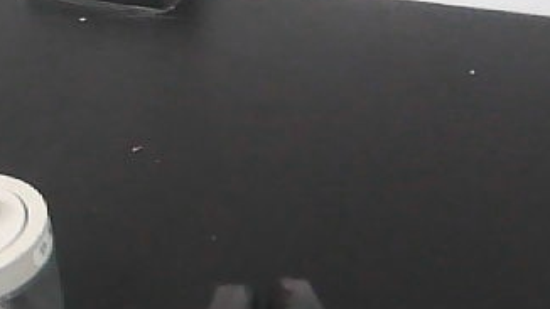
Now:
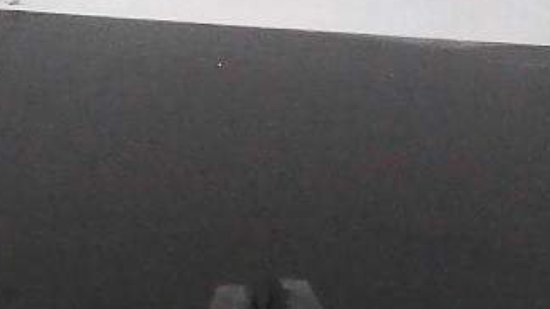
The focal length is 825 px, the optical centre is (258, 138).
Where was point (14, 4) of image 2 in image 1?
out of view
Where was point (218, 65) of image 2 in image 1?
[470, 70]
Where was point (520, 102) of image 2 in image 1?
out of view
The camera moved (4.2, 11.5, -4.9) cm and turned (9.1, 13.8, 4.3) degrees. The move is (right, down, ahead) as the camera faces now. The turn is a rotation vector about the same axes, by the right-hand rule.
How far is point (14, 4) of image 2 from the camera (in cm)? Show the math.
In image 1: out of view, so can't triangulate
Depth: about 86.3 cm
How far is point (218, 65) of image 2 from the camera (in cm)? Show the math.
In image 1: (470, 70)
Lens distortion: small
With the camera's turn undone = (470, 70) rotated by (-9.1, -13.8, -4.3) degrees = (266, 194)
Disparity in y = 194 - 65 = 129 px
Pixels from centre = 194 - 138 = 56 px
Depth = (focal length * move down - pixels from centre * move ahead) / disparity = (825 * 11.5 - 56 * (-4.9)) / 129 = (9487.5 - (-274.4)) / 129 = 9761.9 / 129 = 75.7 cm
